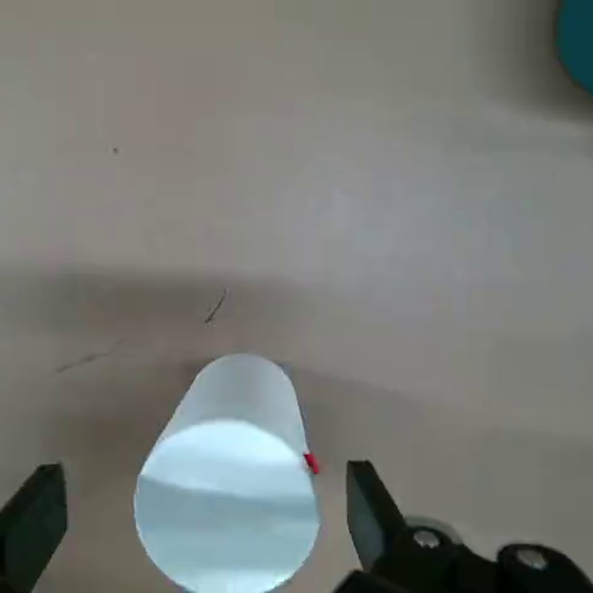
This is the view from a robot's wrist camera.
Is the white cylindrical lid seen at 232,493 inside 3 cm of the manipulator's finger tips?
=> Yep.
